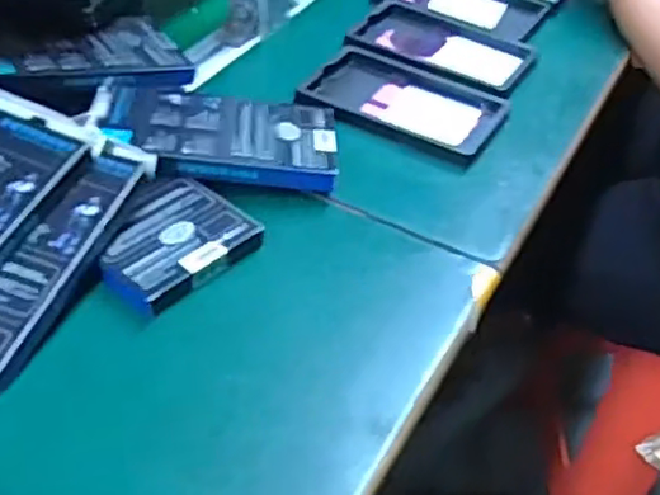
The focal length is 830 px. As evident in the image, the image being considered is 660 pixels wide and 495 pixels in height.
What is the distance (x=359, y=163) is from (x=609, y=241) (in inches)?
13.94

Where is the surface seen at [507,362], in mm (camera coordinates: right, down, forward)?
(300, 193, 1375)

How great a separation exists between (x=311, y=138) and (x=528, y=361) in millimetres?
857

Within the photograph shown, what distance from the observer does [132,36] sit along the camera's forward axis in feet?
2.286

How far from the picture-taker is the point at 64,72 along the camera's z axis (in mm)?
622

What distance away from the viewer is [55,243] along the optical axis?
504 millimetres

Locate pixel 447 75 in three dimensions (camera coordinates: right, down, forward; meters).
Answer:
(0.105, -0.151, 0.730)

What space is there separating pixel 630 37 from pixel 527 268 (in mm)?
618

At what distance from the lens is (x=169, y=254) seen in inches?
20.83

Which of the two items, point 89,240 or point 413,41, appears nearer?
point 89,240

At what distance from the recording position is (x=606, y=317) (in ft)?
2.800

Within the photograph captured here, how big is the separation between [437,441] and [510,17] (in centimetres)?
80.3

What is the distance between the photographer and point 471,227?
590 millimetres

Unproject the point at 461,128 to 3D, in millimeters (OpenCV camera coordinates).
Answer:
(109, -97, 674)

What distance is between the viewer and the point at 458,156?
2.121 ft

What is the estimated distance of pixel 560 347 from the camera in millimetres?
1311

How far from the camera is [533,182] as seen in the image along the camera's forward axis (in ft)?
2.078

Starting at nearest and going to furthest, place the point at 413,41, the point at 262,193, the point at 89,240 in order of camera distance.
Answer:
the point at 89,240
the point at 262,193
the point at 413,41

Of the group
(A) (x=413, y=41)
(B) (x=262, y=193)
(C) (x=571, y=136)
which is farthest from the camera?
(A) (x=413, y=41)

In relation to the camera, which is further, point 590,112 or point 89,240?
point 590,112

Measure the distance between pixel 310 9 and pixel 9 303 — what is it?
1.482ft

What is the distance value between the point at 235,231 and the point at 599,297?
18.38 inches
